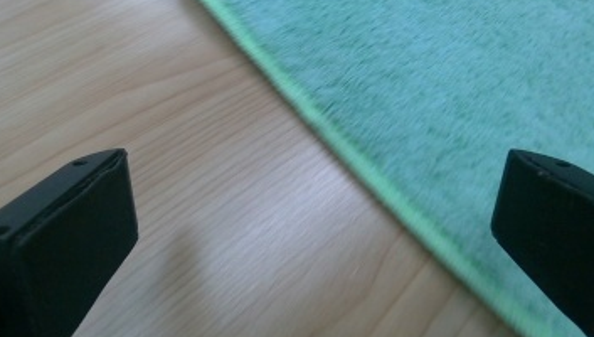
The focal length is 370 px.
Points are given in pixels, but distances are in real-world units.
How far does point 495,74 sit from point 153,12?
14.6 cm

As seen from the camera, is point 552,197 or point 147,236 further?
point 147,236

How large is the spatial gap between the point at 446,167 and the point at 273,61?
7.8cm

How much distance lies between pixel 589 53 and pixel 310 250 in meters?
0.143

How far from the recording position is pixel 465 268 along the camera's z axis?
0.115 metres

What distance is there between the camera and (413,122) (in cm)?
13.7

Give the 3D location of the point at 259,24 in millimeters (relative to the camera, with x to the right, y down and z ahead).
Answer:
(-16, -62, 156)

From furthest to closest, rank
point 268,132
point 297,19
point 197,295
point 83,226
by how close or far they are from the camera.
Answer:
point 297,19 → point 268,132 → point 197,295 → point 83,226

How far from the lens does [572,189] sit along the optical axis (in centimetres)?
6.8

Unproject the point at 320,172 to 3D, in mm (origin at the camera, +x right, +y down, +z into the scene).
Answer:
(8, 1, 128)

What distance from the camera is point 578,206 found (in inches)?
2.64

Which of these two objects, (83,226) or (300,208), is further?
(300,208)

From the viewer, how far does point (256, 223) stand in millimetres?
120

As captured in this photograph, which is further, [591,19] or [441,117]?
[591,19]

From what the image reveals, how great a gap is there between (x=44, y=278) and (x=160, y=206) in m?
0.064

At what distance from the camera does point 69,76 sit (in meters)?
0.143

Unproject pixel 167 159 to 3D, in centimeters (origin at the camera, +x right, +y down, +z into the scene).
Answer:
(-4.6, -0.3, 12.9)

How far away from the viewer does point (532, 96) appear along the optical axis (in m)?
0.143

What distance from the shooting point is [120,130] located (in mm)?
133

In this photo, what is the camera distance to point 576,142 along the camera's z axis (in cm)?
13.5

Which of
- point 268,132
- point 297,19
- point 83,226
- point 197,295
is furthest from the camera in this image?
point 297,19

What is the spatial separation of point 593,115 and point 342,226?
0.353 feet

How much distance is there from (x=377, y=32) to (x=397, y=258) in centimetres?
9.4
